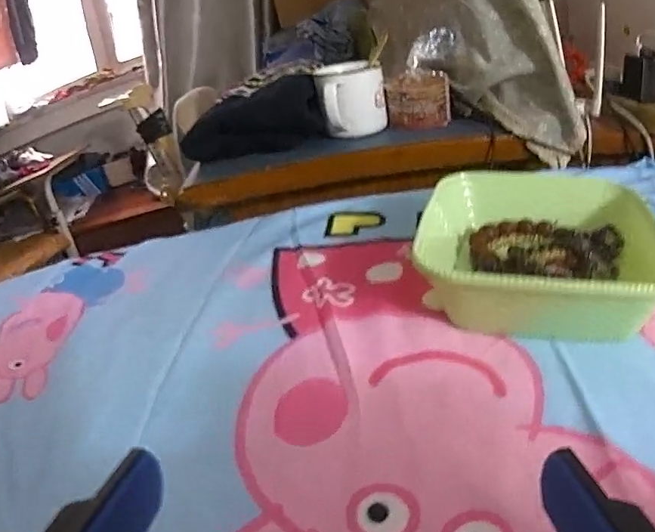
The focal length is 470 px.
<question>Can you tell how far the surface at (517, 191) is from the camera?
[A] 17.7 centimetres [B] 36.5 centimetres [C] 8.6 centimetres [D] 4.2 centimetres</question>
<answer>B</answer>
<question>Ranking the surface at (596, 134) and the surface at (259, 301) by distance from the camera, which comes out farther?
[A] the surface at (596, 134) [B] the surface at (259, 301)</question>
<answer>A</answer>
<question>depth of the surface at (120, 408)
[A] 49.8 centimetres [B] 27.3 centimetres [C] 90.6 centimetres</question>
<answer>B</answer>
<question>how far away is the surface at (648, 296) from the camera in this shot
[A] 21.0 centimetres [B] 10.2 centimetres</question>
<answer>A</answer>
<question>In this image, is the surface at (220, 451) over 10 centimetres away from the camera?
[A] No [B] Yes</question>
<answer>B</answer>
<question>What's the camera's distance to the surface at (590, 437)?
[A] 27.7 centimetres [B] 19.6 centimetres</question>
<answer>B</answer>
<question>How far off is the surface at (596, 134) from the surface at (220, 451)?
[A] 33.5 centimetres [B] 55.0 centimetres</question>
<answer>B</answer>
